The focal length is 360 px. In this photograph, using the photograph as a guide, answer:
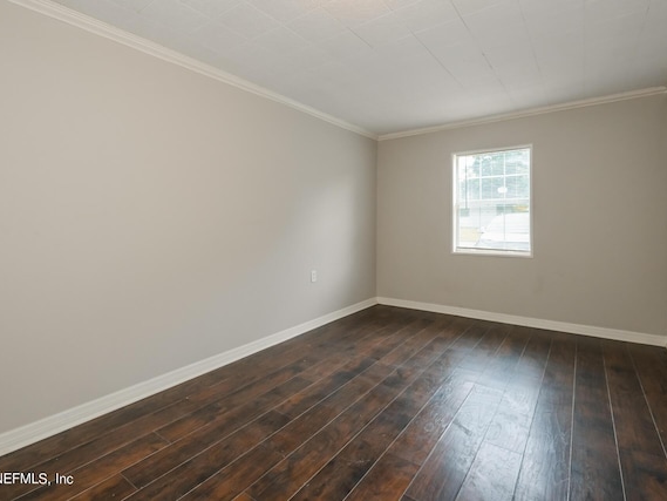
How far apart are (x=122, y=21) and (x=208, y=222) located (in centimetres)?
139

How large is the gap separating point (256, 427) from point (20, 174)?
6.20ft

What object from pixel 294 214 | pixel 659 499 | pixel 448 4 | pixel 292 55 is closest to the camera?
pixel 659 499

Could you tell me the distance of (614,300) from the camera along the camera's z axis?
369 cm

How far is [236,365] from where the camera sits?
2.97 m

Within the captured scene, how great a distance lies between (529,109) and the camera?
3.98 metres

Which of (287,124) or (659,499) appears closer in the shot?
(659,499)

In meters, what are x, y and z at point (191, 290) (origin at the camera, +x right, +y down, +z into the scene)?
(-1.09, 0.31, 2.72)

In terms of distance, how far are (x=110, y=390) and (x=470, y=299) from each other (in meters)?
3.86

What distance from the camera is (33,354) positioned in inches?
75.7

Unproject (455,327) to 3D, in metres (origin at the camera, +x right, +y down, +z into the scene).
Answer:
(1.36, 0.86, 4.05)

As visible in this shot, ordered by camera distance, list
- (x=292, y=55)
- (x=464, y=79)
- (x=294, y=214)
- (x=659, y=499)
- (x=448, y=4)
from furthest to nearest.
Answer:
(x=294, y=214)
(x=464, y=79)
(x=292, y=55)
(x=448, y=4)
(x=659, y=499)

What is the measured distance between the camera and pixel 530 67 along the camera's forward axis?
2.90 metres

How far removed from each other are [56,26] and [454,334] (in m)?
3.99

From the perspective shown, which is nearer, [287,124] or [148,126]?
[148,126]

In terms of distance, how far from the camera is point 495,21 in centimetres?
224

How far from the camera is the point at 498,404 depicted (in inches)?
93.7

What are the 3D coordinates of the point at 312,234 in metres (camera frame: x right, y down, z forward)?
(-0.24, -0.18, 3.96)

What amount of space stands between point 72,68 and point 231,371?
2294 mm

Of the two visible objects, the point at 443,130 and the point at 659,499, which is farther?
the point at 443,130

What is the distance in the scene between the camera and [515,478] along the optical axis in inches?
66.4

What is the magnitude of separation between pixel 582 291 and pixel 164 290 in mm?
4037

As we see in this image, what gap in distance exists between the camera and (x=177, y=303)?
263cm
